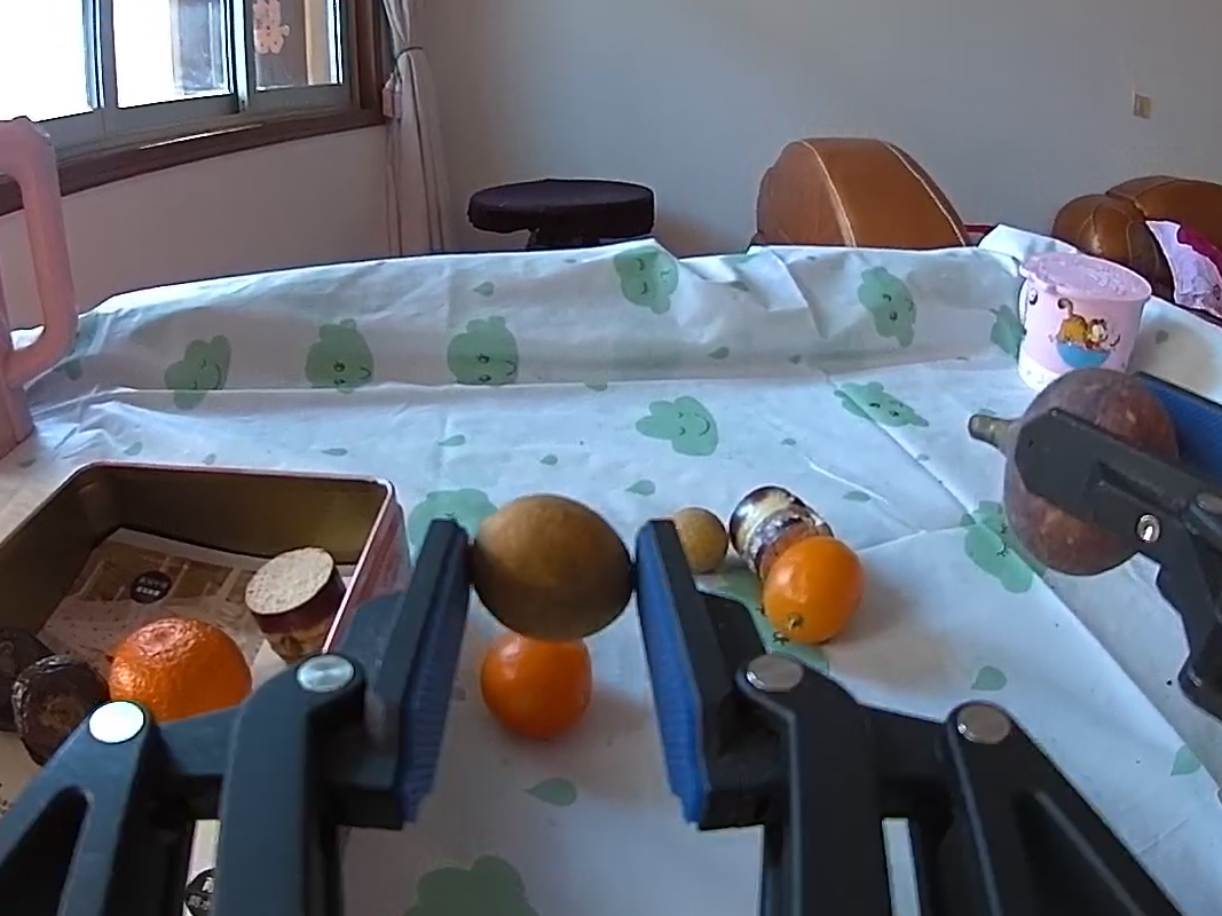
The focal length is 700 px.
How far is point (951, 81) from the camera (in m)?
2.12
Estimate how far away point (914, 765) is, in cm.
6.3
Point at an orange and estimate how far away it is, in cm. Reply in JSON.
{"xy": [184, 669], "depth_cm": 17.0}
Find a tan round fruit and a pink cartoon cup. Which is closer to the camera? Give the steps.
Tan round fruit: pixel (554, 575), depth ≈ 11.0 cm
Pink cartoon cup: pixel (1082, 307), depth ≈ 35.6 cm
Depths: 11.0 < 35.6
Closer to the camera: tan round fruit
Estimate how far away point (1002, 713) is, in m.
0.06
